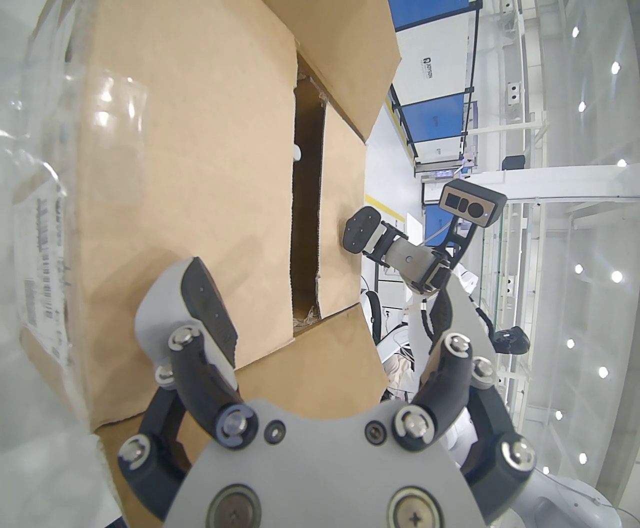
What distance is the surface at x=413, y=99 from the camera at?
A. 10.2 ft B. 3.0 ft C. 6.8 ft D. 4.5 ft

A

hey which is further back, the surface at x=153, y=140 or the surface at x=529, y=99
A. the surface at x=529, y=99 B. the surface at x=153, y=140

A

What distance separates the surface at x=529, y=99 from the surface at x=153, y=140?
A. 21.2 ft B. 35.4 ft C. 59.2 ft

A

